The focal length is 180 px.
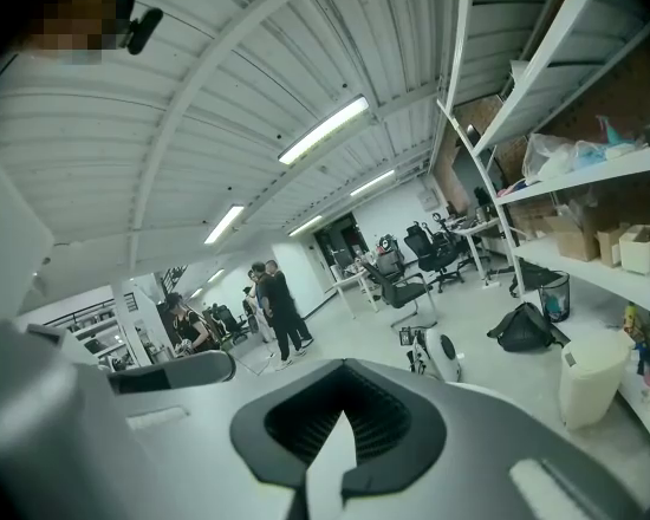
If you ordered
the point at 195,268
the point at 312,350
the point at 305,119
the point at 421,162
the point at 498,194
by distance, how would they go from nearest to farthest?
1. the point at 498,194
2. the point at 305,119
3. the point at 312,350
4. the point at 421,162
5. the point at 195,268

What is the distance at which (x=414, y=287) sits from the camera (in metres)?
1.79

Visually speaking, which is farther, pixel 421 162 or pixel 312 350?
pixel 421 162

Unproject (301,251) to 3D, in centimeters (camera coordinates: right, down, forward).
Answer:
(-67.5, -26.2, 522.6)

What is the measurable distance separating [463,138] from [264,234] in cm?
458.4

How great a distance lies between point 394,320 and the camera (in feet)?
7.22

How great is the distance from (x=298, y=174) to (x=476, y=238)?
10.118 ft

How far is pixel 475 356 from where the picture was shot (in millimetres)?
899

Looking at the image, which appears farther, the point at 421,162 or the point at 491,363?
the point at 421,162

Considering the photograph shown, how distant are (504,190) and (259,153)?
264.1 cm

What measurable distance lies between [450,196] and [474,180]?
2373 mm

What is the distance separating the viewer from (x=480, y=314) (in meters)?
1.27

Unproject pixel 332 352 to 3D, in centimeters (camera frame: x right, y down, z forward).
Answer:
(8.3, 122.9, 218.4)

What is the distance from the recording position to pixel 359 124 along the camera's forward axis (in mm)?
2155

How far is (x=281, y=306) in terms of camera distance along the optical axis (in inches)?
103.27

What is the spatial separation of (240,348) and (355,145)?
5001mm

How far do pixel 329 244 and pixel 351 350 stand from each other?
3189 mm

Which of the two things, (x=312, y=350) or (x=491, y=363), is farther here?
(x=312, y=350)

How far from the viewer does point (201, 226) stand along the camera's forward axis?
119.09 inches

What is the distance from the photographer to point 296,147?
185.8 centimetres

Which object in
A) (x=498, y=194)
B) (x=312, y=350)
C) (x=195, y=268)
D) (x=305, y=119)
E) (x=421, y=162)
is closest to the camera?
(x=498, y=194)

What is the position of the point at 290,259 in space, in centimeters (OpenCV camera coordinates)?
(-95.6, -2.1, 488.9)

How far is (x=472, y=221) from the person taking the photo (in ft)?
6.61
